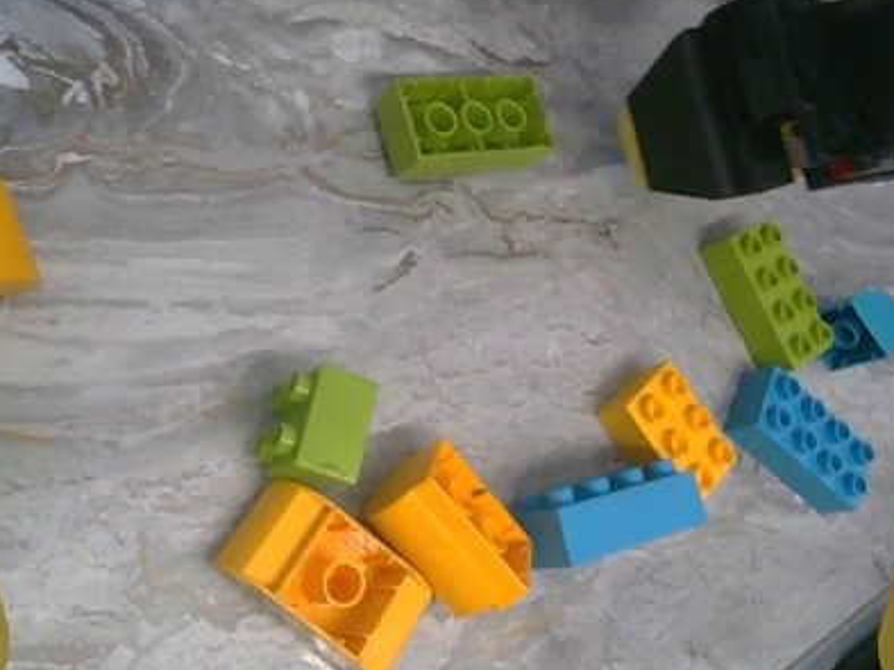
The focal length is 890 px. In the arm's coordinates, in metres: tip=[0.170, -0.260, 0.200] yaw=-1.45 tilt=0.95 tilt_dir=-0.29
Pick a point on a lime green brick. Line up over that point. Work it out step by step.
Lime green brick: pixel (752, 266)
Spot straight below the gripper: (109, 631)
Error right in the image: about 0.246 m
Error up in the image: about 0.151 m
Image right, in the arm's axes = (cos(yaw), sin(yaw)) = (cos(-1.45), sin(-1.45)) = (0.121, -0.993)
Image up, in the arm's axes = (-sin(yaw), cos(yaw)) = (0.993, 0.121)
Move = error right * image right + error up * image up = 0.246 * (0.121, -0.993) + 0.151 * (0.993, 0.121) = (0.180, -0.226) m
Goal = tip + move = (0.170, -0.260) + (0.180, -0.226) = (0.350, -0.486) m
Distance to move = sqrt(0.180^2 + (-0.226)^2) = 0.289 m
Already lined up (within 0.02 m)? 0.289 >= 0.02, so no
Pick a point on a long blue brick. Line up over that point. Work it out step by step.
Long blue brick: pixel (777, 423)
Spot straight below the gripper: (109, 631)
Error right in the image: about 0.246 m
Error up in the image: about 0.081 m
Image right, in the arm's axes = (cos(yaw), sin(yaw)) = (cos(-1.45), sin(-1.45)) = (0.121, -0.993)
Image up, in the arm's axes = (-sin(yaw), cos(yaw)) = (0.993, 0.121)
Move = error right * image right + error up * image up = 0.246 * (0.121, -0.993) + 0.081 * (0.993, 0.121) = (0.110, -0.234) m
Goal = tip + move = (0.170, -0.260) + (0.110, -0.234) = (0.280, -0.494) m
Distance to move = sqrt(0.110^2 + (-0.234)^2) = 0.259 m
Already lined up (within 0.02 m)? 0.259 >= 0.02, so no
